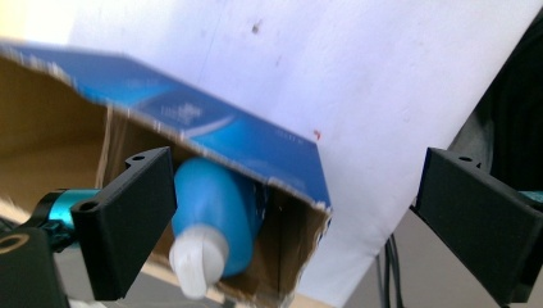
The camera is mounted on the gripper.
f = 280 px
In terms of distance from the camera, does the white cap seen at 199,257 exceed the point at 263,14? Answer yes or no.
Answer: No
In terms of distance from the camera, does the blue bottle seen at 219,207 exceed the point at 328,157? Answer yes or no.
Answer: No
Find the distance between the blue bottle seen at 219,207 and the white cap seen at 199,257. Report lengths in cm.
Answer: About 3.7 cm apart.
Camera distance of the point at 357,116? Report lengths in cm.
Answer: The camera is 32.2 cm from the point at 357,116.
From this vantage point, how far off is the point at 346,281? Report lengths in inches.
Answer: Close to 15.3 in.
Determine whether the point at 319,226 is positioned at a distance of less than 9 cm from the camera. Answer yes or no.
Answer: No
